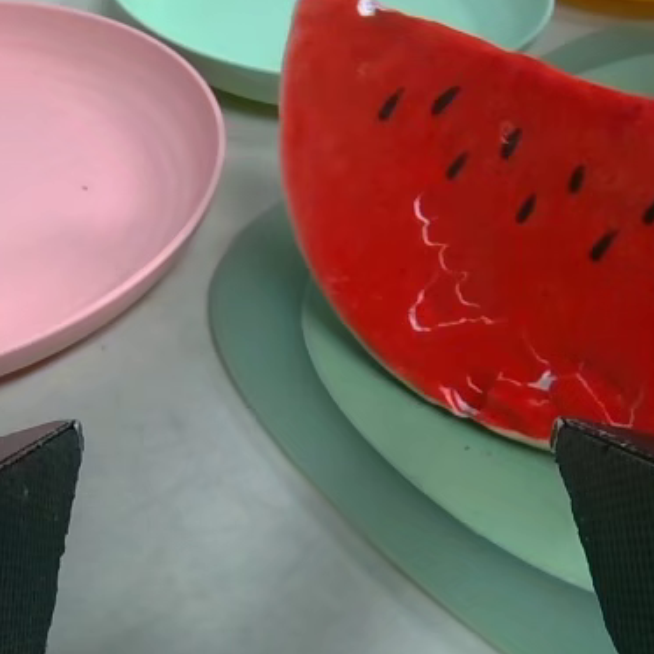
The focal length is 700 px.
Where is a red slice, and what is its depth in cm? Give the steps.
Location: (537, 242)
Endpoints: (486, 426), (603, 86)
Size in the image = sqrt((603 - 486)**2 + (426 - 86)**2) = 360 px
Physical size ~ 7.7 cm
Depth = focal length * physical size / size in the image = 700 * 7.7 / 360 = 15.0 cm
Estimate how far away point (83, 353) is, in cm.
19.3
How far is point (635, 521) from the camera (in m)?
0.081
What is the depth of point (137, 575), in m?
0.155
